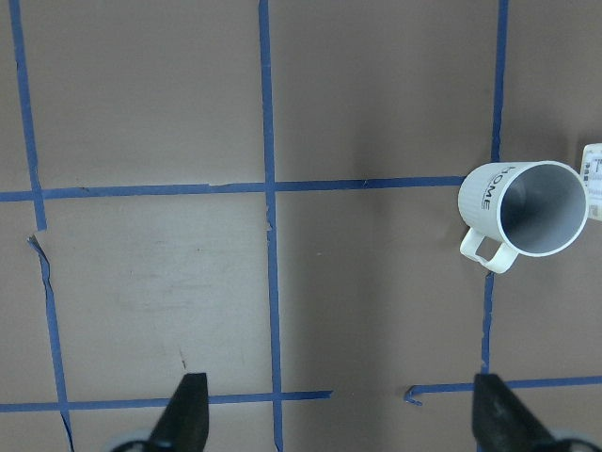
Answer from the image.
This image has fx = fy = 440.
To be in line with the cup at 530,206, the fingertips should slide 22.3 cm to the right.
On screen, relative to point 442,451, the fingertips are higher.
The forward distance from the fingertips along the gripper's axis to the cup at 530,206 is 29.8 cm.
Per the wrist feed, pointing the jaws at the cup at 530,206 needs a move up.
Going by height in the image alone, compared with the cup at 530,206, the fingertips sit lower.
